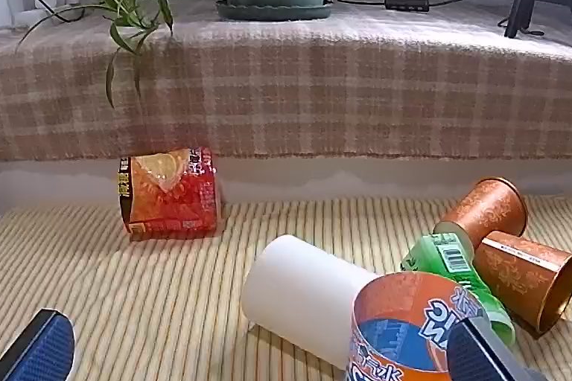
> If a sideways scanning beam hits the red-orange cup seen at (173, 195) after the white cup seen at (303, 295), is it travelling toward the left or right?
left
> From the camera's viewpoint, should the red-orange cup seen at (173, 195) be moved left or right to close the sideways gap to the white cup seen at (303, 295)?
right
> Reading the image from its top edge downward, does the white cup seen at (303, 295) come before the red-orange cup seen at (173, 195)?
no
